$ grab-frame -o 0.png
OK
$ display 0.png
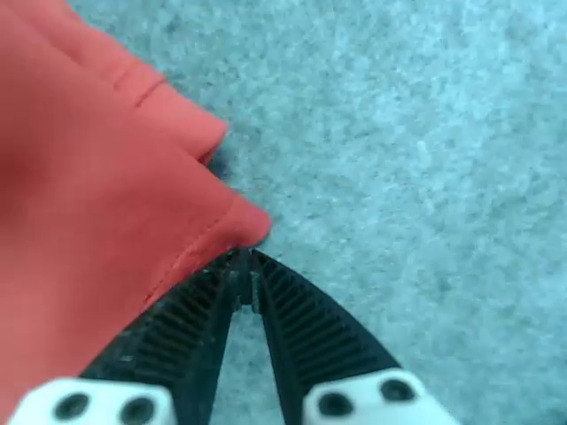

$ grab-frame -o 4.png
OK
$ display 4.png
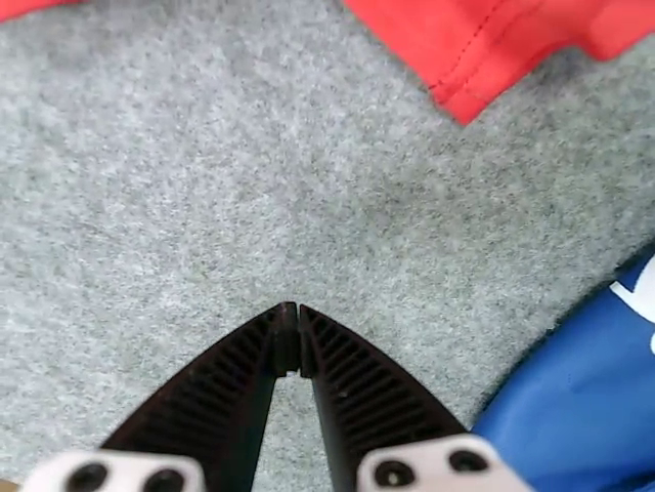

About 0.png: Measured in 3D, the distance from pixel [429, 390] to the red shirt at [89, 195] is 13.0 cm.
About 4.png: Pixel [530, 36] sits 12.2 cm from the camera.
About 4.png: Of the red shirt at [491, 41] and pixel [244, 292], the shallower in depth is the red shirt at [491, 41].
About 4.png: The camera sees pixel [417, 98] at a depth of 14.1 cm.
